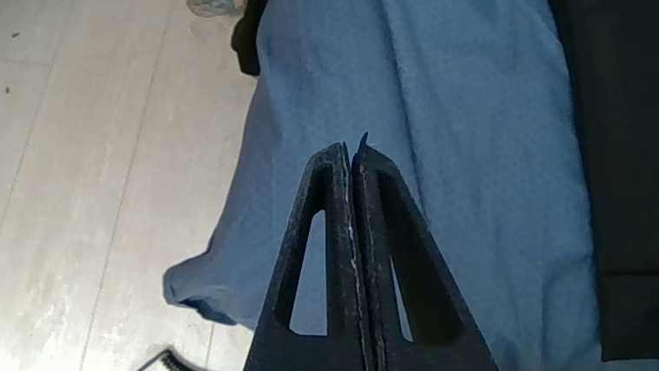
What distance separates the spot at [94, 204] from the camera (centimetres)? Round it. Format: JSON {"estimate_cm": 102}
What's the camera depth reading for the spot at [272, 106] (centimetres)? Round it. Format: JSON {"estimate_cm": 46}
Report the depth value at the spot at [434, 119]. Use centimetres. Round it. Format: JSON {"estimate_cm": 42}
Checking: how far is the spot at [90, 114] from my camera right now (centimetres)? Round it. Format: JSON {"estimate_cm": 107}
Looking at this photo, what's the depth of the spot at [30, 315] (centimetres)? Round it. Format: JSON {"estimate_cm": 95}
